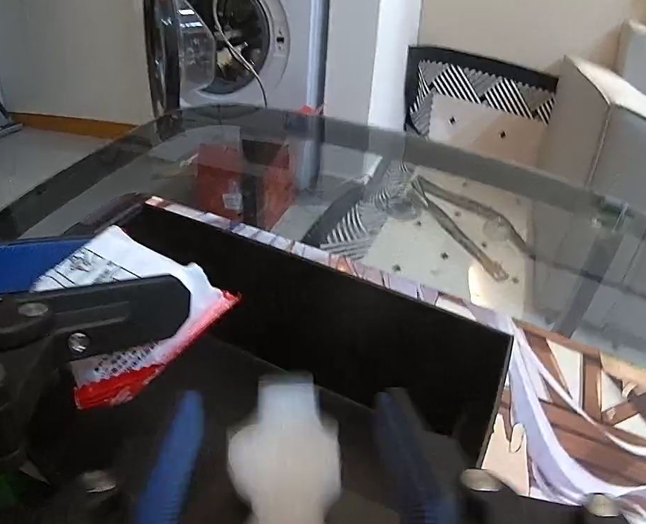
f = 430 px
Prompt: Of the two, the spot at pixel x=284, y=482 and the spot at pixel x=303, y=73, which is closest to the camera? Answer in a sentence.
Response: Between the spot at pixel x=284, y=482 and the spot at pixel x=303, y=73, the lens is nearest to the spot at pixel x=284, y=482.

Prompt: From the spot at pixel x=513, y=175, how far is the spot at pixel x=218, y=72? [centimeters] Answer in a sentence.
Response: The distance separating the spot at pixel x=513, y=175 and the spot at pixel x=218, y=72 is roughly 94.0 centimetres.

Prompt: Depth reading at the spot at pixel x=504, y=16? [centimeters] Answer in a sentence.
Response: The distance between the lens and the spot at pixel x=504, y=16 is 120.3 centimetres.

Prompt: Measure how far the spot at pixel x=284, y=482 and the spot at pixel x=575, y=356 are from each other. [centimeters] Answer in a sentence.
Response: A string stretched from the spot at pixel x=284, y=482 to the spot at pixel x=575, y=356 would measure 19.6 centimetres.

